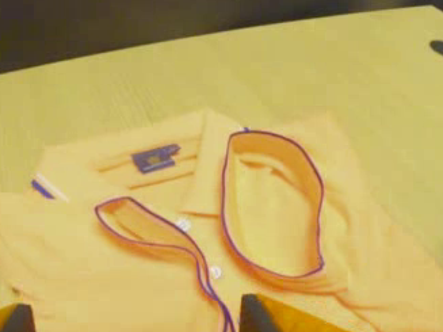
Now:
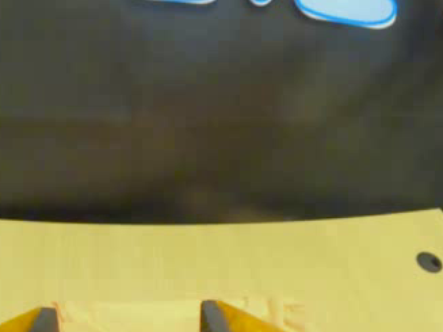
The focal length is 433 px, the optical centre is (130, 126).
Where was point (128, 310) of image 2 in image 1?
[95, 152]
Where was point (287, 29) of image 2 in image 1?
out of view
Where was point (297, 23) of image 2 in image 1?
out of view
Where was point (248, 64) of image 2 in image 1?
out of view
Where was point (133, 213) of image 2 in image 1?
[77, 53]
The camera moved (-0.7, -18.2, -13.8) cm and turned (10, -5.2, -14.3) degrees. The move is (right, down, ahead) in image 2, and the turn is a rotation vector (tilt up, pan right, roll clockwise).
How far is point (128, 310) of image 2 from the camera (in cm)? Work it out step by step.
Same point in image 1: (95, 152)
Lens distortion: too large to triangulate
Estimated depth ~ 51.1 cm
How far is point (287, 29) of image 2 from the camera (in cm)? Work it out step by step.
Same point in image 1: out of view, so can't triangulate
Estimated depth ~ 56.6 cm
